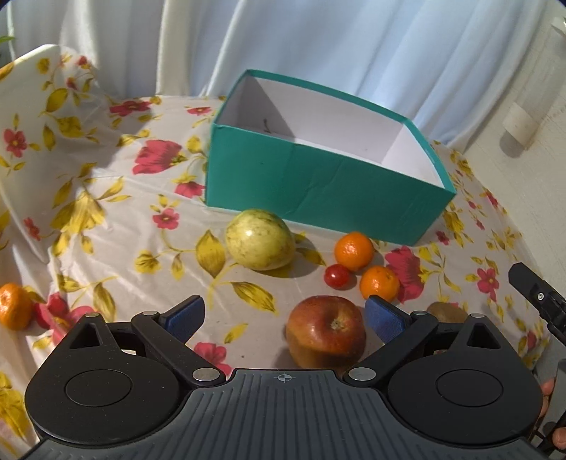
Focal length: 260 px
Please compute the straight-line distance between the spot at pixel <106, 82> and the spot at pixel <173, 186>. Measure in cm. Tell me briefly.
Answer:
Somewhere around 34.2cm.
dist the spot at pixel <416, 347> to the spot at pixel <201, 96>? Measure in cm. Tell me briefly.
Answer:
About 55.1cm.
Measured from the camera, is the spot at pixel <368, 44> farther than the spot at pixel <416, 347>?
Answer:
yes
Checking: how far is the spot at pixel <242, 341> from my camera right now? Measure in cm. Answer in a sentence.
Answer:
It's roughly 21.7cm from the lens.
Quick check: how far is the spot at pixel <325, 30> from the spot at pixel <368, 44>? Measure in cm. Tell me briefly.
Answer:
About 9.7cm, straight-line.
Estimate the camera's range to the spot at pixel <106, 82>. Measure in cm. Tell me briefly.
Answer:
Somewhere near 38.3cm.
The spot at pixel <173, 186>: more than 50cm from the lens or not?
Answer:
no
